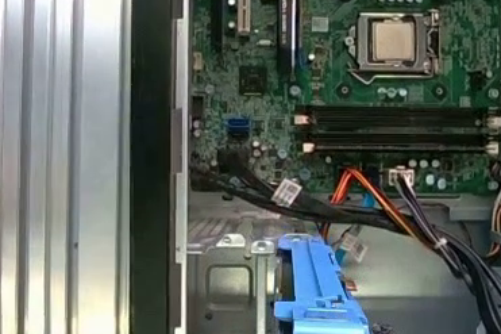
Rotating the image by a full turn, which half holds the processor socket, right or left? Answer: Right
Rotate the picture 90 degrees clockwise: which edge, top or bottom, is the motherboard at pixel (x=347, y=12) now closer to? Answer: Bottom
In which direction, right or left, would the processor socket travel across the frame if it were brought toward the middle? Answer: Left
